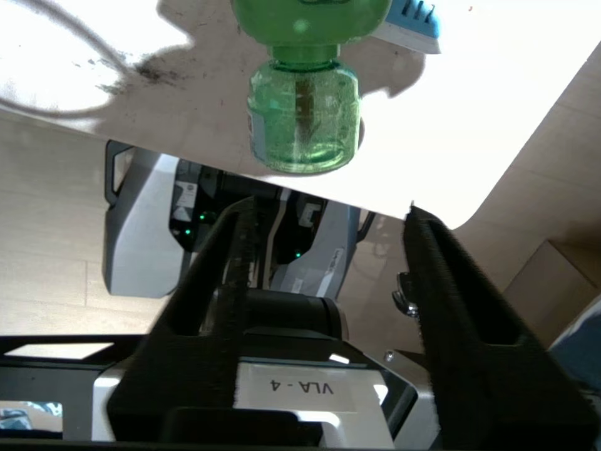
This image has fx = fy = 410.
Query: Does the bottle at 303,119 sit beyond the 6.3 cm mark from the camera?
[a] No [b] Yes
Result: [b]
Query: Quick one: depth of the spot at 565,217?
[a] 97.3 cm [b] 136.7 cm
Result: [b]
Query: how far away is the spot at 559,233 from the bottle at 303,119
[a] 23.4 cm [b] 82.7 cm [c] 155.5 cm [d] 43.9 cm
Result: [c]
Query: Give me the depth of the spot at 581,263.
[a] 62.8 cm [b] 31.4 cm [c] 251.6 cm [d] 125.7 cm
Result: [d]
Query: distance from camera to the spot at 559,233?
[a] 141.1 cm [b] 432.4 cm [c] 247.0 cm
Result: [a]
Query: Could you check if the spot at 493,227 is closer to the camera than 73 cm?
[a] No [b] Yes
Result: [a]
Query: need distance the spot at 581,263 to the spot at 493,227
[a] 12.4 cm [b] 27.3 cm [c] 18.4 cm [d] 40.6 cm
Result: [b]
